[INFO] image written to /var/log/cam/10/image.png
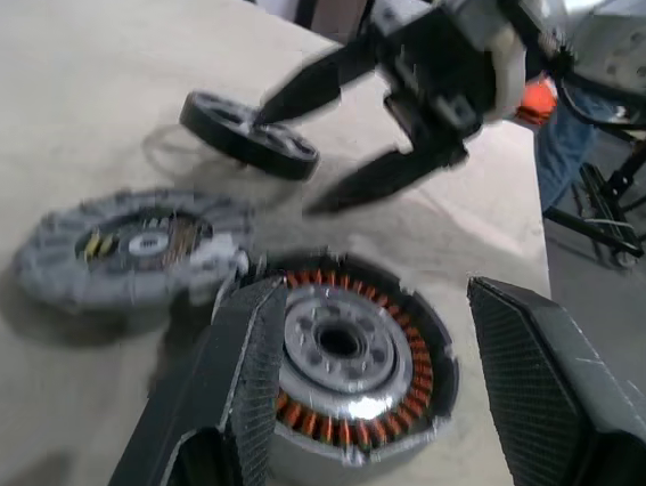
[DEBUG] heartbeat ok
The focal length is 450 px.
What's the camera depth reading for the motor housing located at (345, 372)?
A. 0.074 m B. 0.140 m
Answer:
B
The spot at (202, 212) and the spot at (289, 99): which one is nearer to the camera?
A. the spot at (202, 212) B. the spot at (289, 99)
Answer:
A
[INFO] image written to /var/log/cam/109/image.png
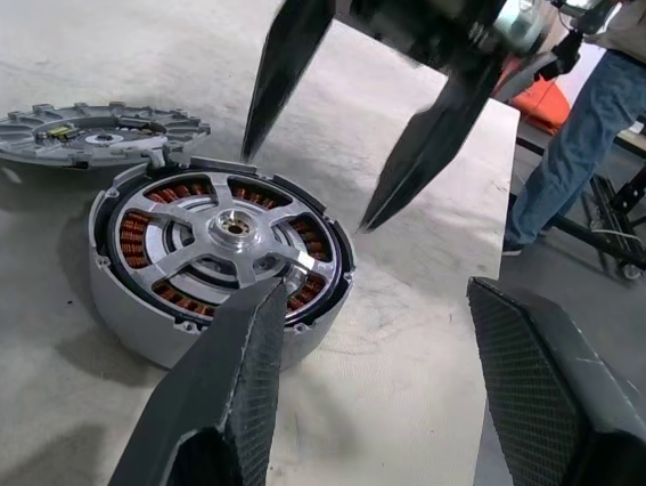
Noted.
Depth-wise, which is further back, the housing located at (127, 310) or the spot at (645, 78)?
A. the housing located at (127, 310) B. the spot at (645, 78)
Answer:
B
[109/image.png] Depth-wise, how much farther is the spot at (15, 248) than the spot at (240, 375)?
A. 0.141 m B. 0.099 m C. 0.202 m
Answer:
B
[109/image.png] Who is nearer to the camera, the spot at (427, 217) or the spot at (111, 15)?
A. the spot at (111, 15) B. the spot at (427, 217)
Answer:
B
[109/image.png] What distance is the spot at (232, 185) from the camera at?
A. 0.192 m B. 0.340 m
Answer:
A
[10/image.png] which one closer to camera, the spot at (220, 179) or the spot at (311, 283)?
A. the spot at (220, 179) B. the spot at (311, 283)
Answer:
B
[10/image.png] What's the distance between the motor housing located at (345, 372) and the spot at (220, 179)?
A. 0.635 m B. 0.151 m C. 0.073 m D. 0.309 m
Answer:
B
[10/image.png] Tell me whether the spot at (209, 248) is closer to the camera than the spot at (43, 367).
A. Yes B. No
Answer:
B
